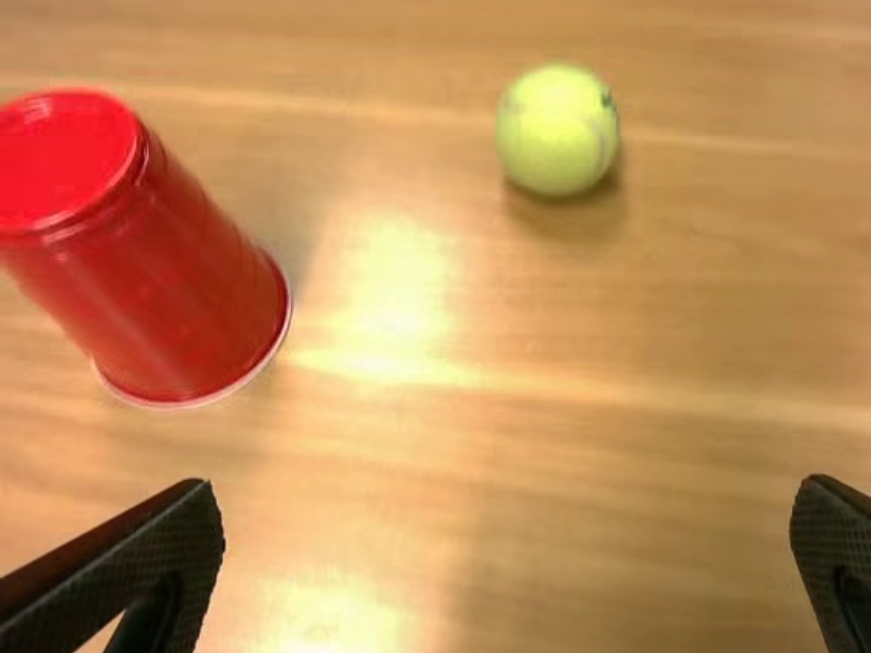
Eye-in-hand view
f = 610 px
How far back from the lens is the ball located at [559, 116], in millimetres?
About 282 millimetres
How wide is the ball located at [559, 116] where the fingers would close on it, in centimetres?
About 5.9 centimetres
